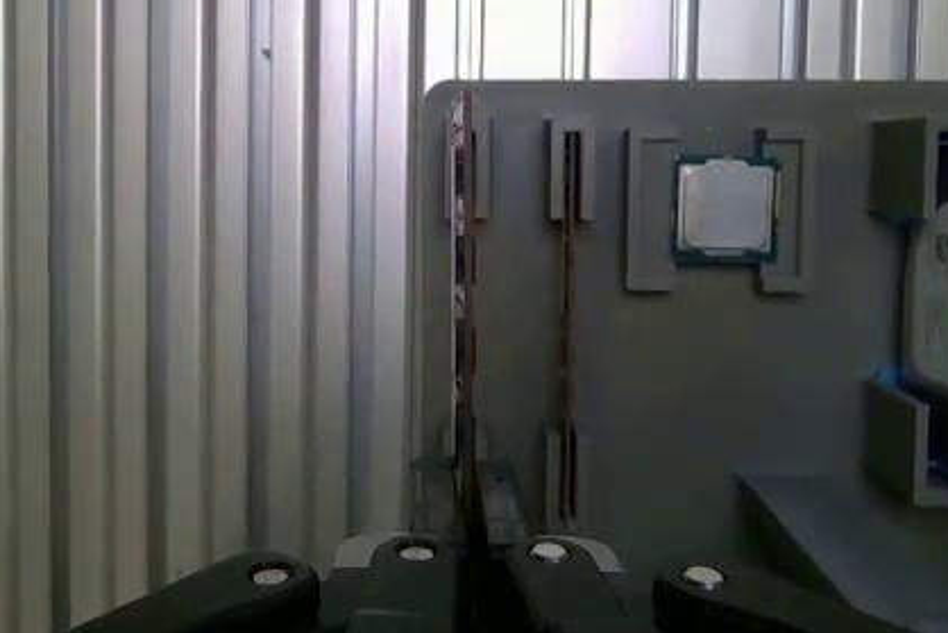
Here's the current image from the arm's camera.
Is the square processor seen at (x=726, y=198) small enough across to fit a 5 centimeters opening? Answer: Yes
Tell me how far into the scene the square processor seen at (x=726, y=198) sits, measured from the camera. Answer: 31.0 centimeters
